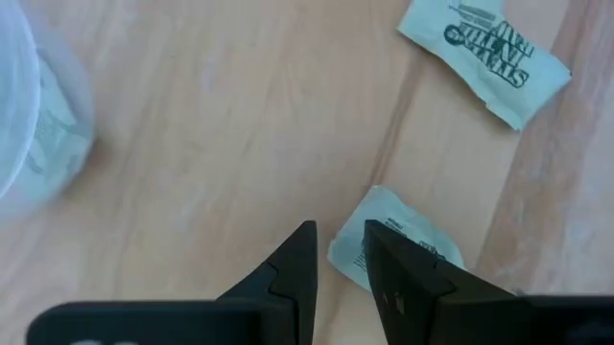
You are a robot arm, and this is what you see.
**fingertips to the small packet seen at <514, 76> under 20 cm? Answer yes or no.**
Yes

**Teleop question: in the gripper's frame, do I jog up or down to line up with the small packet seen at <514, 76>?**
Up

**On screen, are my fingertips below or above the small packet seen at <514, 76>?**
Below

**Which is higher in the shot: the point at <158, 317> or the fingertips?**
The fingertips

